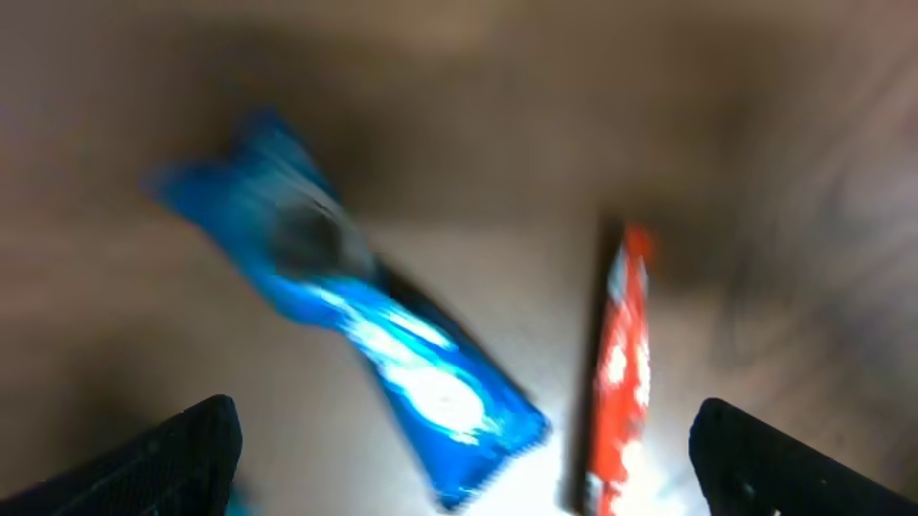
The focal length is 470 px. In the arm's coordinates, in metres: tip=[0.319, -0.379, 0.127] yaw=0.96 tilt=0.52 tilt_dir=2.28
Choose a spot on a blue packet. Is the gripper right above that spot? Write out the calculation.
Blue packet: pixel (372, 330)
Where the gripper would land: (425, 352)
Offset right in the image ≈ -0.021 m
Offset up in the image ≈ 0.010 m
Image right, in the arm's axes = (cos(yaw), sin(yaw)) = (cos(0.96), sin(0.96)) = (0.574, 0.819)
Image up, in the arm's axes = (-sin(yaw), cos(yaw)) = (-0.819, 0.574)
Move = offset right × image right + offset up × image up = -0.021 × (0.574, 0.819) + 0.010 × (-0.819, 0.574) = (-0.020, -0.011) m
New position = tip + move = (0.319, -0.379) + (-0.020, -0.011) = (0.299, -0.390) m
Length of the move = √((-0.020)² + (-0.011)²) = 0.023 m
Lined up (within 0.02 m)? 0.023 ≥ 0.02, so no
